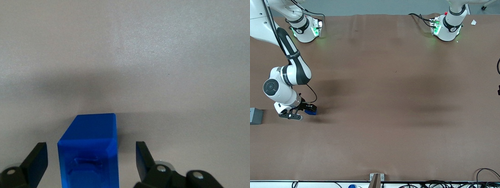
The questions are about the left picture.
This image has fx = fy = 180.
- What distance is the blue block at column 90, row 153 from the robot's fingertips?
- 20 millimeters
